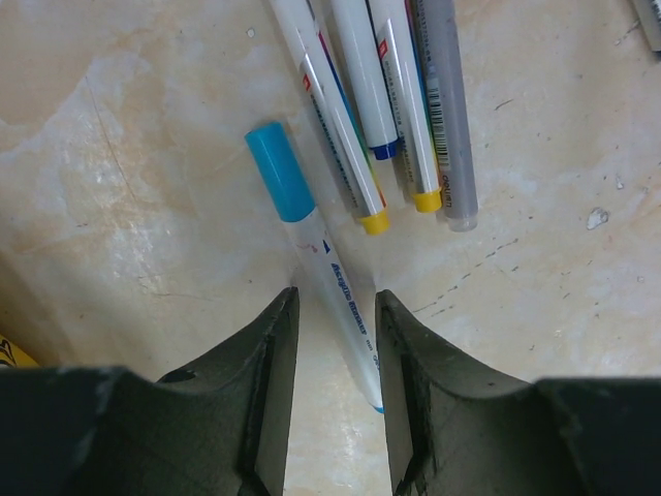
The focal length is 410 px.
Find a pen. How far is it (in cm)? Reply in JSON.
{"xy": [266, 142], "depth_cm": 12.1}
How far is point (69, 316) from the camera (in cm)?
14.6
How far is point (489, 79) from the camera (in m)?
0.130
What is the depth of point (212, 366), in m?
0.080
